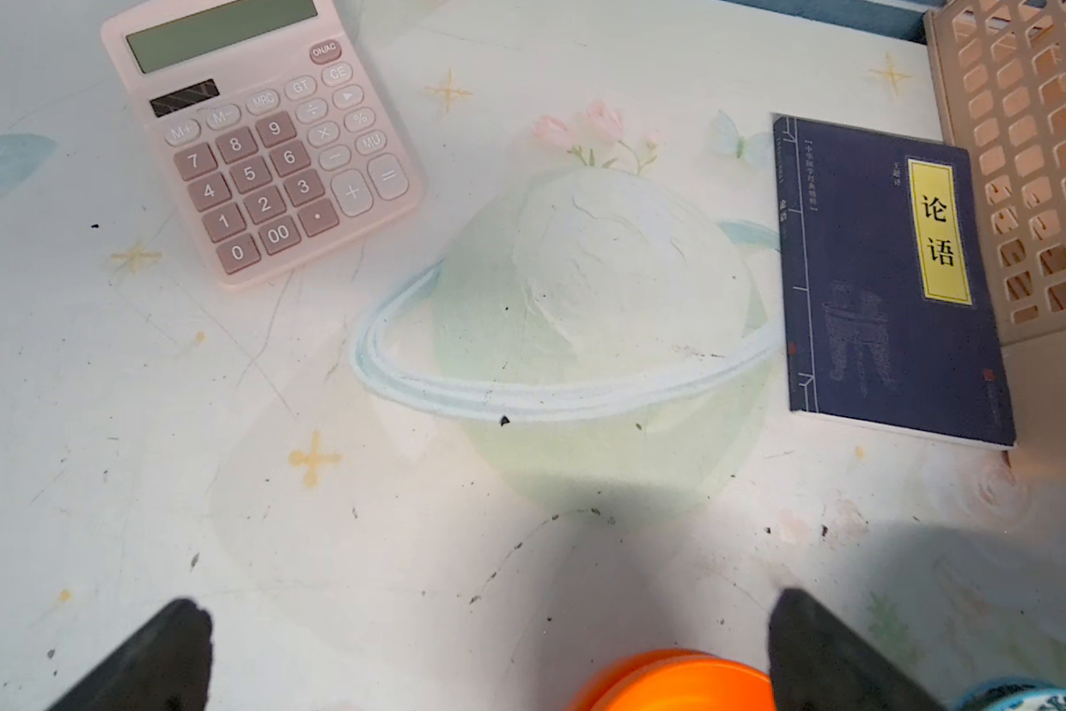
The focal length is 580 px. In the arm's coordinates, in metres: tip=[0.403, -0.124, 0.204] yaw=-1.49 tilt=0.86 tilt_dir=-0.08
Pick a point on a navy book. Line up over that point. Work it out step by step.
Navy book: pixel (891, 326)
Going straight down, the gripper lands at: (412, 549)
Offset right in the image ~ 0.279 m
Offset up in the image ~ 0.111 m
Image right, in the arm's axes = (cos(yaw), sin(yaw)) = (cos(-1.49), sin(-1.49)) = (0.081, -0.997)
Image up, in the arm's axes = (-sin(yaw), cos(yaw)) = (0.997, 0.081)
Move = offset right * image right + offset up * image up = 0.279 * (0.081, -0.997) + 0.111 * (0.997, 0.081) = (0.133, -0.269) m
New position = tip + move = (0.403, -0.124) + (0.133, -0.269) = (0.536, -0.393) m
Distance to move = sqrt(0.133**2 + (-0.269)**2) = 0.300 m
Lined up before the move (within 0.02 m)? 0.300 >= 0.02, so no
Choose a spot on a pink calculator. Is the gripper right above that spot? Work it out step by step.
Pink calculator: pixel (289, 168)
Going straight down, the gripper lands at: (412, 549)
Offset right in the image ~ -0.071 m
Offset up in the image ~ 0.170 m
Image right, in the arm's axes = (cos(yaw), sin(yaw)) = (cos(-1.49), sin(-1.49)) = (0.081, -0.997)
Image up, in the arm's axes = (-sin(yaw), cos(yaw)) = (0.997, 0.081)
Move = offset right * image right + offset up * image up = -0.071 * (0.081, -0.997) + 0.170 * (0.997, 0.081) = (0.164, 0.085) m
New position = tip + move = (0.403, -0.124) + (0.164, 0.085) = (0.567, -0.039) m
Distance to move = sqrt(0.164**2 + 0.085**2) = 0.185 m
Lined up (within 0.02 m)? 0.185 >= 0.02, so no
